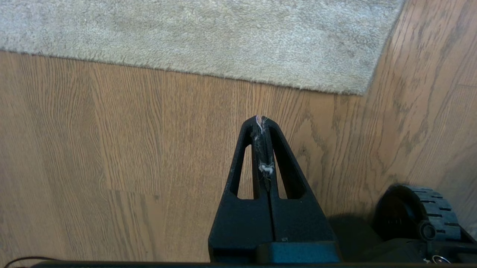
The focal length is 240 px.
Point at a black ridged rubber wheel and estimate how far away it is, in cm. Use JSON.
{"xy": [413, 207], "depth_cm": 43.7}
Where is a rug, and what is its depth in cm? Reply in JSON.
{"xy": [300, 44], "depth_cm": 38.4}
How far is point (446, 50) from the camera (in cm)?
39.5
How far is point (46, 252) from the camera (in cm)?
65.7
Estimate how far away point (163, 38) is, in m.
0.39
